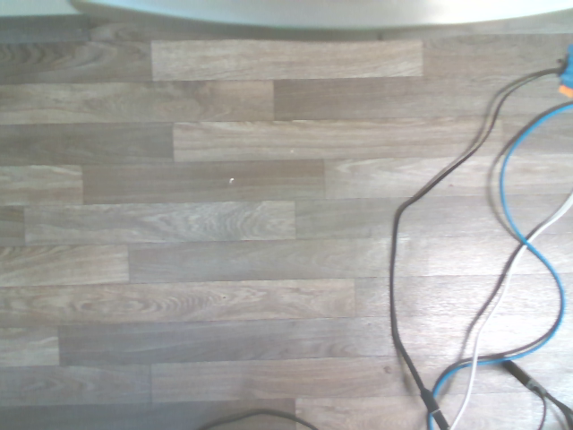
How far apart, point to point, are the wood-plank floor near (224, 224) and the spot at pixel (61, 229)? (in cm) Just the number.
26.7

